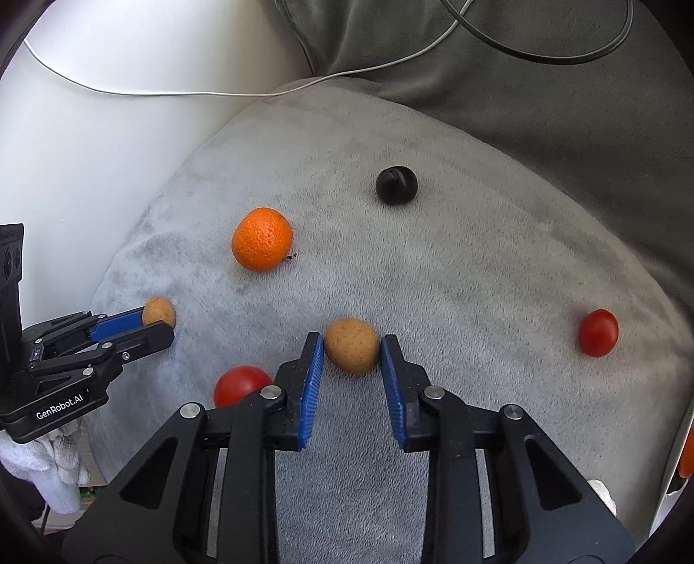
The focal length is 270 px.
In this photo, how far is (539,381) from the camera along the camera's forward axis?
10.0 cm

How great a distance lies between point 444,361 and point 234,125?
10.85 inches

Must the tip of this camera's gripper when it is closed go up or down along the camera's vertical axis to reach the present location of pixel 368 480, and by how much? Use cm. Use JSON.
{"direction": "down", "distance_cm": 6.6}

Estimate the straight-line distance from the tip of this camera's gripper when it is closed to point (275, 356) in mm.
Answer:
42

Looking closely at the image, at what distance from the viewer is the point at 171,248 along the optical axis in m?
0.183

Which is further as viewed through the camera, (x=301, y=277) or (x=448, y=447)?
(x=301, y=277)

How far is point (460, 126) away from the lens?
18.5 centimetres

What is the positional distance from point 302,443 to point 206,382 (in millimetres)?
104

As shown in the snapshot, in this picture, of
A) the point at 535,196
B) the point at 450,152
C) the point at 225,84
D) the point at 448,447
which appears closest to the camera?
the point at 448,447

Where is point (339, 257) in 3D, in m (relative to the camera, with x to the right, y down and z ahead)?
(-0.005, -0.009, 0.148)

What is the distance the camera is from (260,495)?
0.040 metres

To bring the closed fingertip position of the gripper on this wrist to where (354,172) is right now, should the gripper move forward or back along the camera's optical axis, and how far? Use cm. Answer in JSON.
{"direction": "forward", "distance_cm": 3.7}

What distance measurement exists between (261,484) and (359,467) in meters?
0.083

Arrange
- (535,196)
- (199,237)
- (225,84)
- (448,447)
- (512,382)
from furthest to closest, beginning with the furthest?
1. (225,84)
2. (199,237)
3. (535,196)
4. (512,382)
5. (448,447)

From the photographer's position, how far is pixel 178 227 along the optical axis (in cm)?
18.8

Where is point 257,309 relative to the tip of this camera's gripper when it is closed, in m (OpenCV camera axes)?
(-0.054, -0.016, 0.019)

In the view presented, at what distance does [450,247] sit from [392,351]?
0.066 meters

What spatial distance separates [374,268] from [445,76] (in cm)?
17.2

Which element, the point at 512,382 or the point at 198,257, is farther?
the point at 198,257

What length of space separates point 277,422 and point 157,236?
206mm

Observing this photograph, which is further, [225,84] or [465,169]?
[225,84]

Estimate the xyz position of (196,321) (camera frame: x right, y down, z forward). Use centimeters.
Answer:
(-10.0, 3.2, 15.3)

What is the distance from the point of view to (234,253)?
14.2 cm

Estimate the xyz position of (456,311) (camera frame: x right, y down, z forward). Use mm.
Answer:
(54, 19, 125)

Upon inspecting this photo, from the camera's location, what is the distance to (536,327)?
0.362 ft

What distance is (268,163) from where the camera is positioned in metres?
0.189

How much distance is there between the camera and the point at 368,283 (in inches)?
5.48
